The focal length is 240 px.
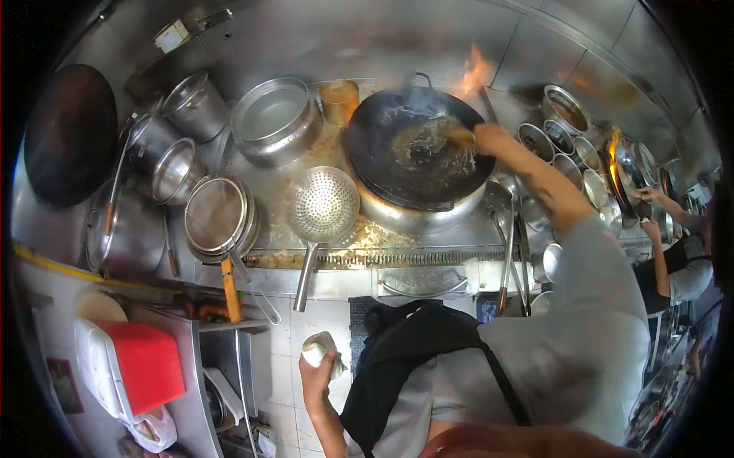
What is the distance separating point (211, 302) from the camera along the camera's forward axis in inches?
46.94

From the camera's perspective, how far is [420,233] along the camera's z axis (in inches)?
30.64

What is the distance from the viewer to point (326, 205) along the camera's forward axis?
732 millimetres

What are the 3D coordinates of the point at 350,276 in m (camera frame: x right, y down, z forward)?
(-0.056, 0.128, 0.680)

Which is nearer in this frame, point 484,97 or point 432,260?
point 432,260

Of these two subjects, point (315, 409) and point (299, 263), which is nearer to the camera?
point (315, 409)

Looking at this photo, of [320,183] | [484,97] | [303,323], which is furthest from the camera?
[303,323]

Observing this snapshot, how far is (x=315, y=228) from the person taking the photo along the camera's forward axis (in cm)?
72.1

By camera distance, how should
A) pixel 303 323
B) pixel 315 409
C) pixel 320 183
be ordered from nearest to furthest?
pixel 315 409 → pixel 320 183 → pixel 303 323

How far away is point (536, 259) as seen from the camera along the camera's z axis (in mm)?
672

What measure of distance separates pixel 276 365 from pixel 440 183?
4.762ft

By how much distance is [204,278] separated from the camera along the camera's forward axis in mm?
716

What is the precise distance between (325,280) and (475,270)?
0.447 metres

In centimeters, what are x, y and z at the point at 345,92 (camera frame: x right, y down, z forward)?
(-9.1, -54.2, 78.5)

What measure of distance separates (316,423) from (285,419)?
1262mm

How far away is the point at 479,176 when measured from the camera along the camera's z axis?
0.603 meters

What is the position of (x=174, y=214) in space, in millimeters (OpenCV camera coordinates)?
(-822, -81, 735)

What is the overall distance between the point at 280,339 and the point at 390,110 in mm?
1415

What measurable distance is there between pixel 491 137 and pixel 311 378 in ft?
2.025

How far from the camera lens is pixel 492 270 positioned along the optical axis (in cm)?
64.8

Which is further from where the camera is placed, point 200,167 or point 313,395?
point 200,167

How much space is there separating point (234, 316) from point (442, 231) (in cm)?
69.8

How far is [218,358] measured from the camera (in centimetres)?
96.6
